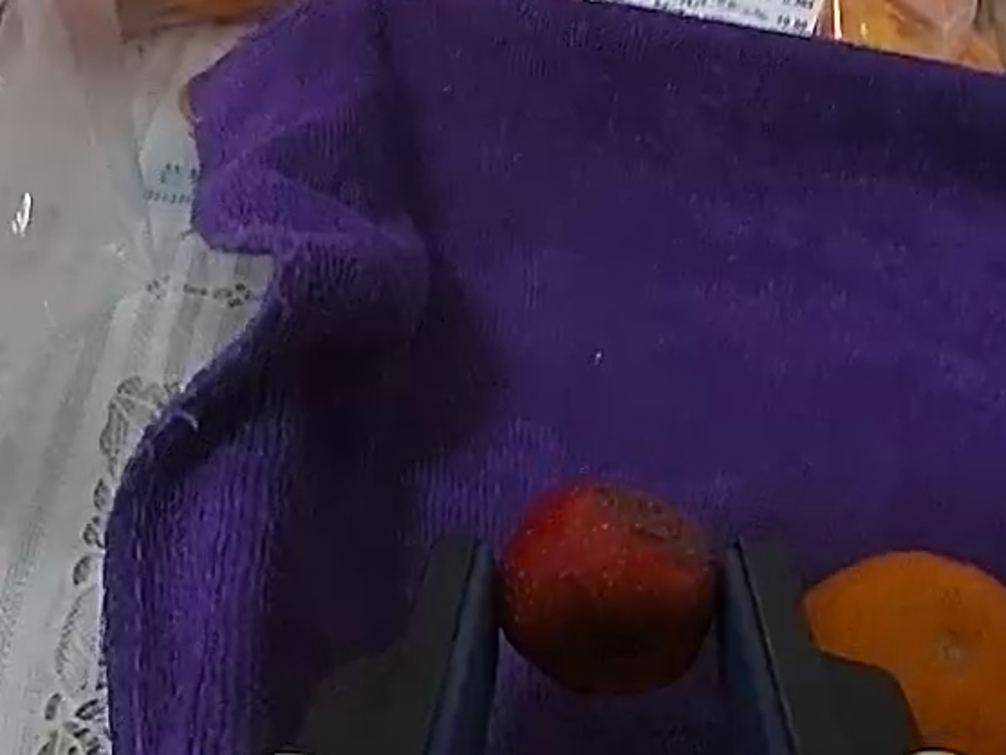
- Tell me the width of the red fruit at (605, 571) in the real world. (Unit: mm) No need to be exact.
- Just about 22 millimetres.
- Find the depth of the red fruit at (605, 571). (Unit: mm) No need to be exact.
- Its depth is about 110 millimetres.
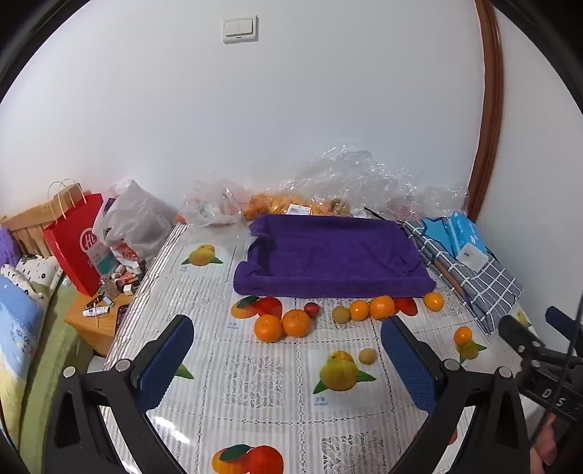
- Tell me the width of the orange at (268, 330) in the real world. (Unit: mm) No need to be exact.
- Just about 41 millimetres.
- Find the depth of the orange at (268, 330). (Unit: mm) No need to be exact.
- Its depth is about 293 millimetres.
